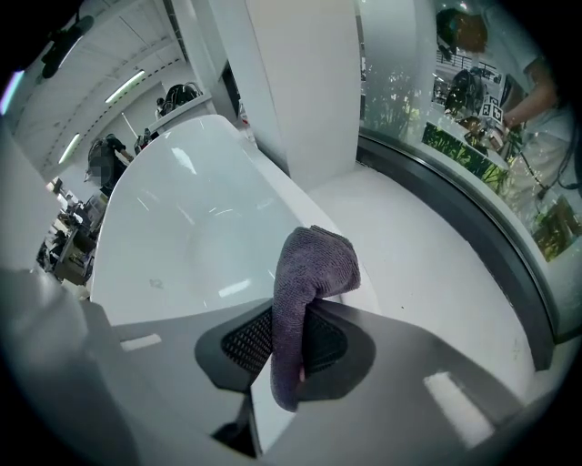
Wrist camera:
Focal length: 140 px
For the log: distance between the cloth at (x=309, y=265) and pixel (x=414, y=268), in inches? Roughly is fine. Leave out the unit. 9
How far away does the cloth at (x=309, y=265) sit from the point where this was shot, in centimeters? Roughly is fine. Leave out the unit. 9
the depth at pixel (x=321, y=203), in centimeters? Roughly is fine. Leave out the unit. 30
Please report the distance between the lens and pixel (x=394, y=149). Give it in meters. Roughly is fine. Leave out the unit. 0.32
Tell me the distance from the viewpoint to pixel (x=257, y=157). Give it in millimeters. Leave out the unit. 258
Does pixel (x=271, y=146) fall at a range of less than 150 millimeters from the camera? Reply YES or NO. NO
